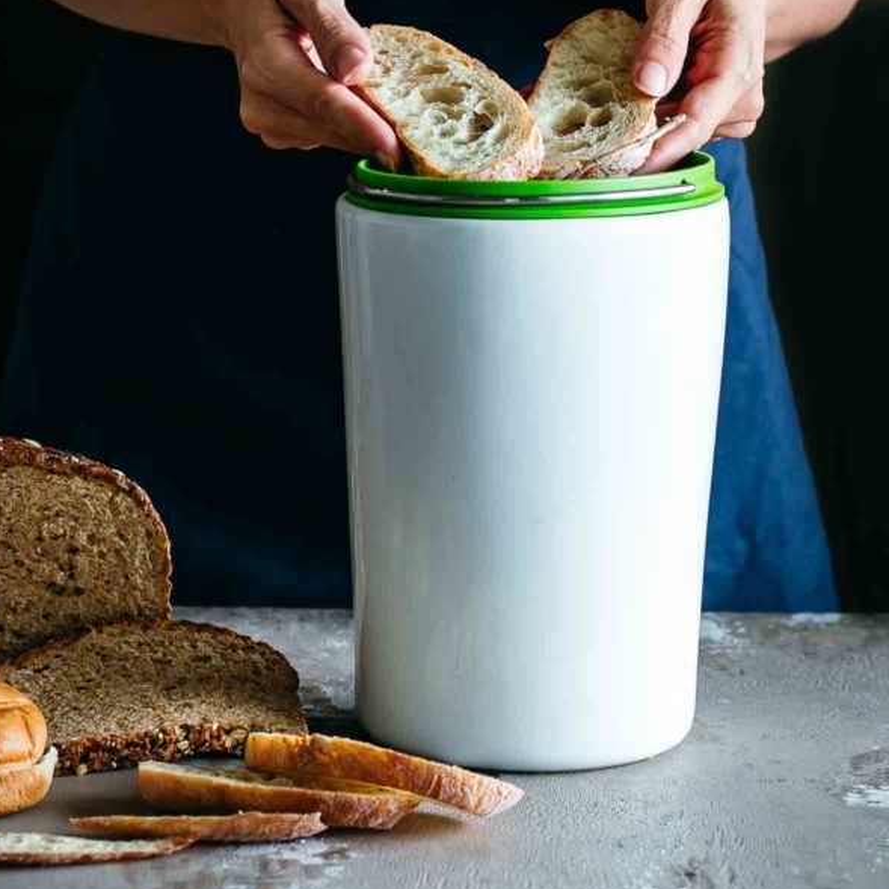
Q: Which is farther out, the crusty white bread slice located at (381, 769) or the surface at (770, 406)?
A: surface at (770, 406)
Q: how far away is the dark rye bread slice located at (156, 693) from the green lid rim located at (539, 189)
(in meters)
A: 0.3
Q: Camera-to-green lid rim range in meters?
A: 1.3
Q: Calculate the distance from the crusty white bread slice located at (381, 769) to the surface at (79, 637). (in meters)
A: 0.2
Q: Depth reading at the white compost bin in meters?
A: 1.3
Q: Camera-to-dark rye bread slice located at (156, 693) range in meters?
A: 1.4
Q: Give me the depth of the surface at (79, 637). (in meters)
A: 1.4
